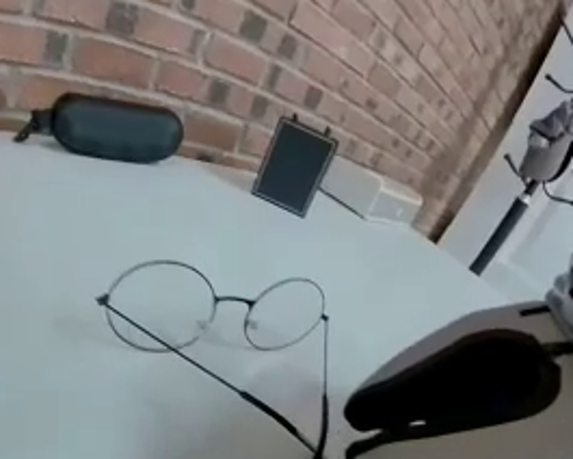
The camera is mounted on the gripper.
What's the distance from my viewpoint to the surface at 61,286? Its depth is about 173 mm.
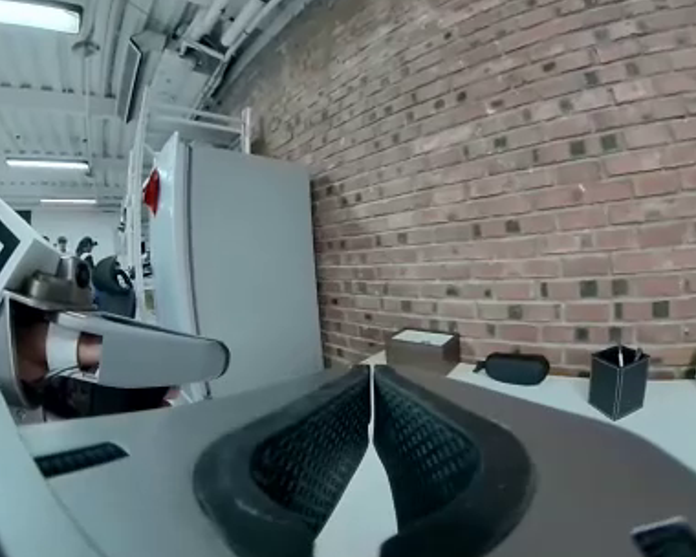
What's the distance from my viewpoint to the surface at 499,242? Its depth is about 686 mm.
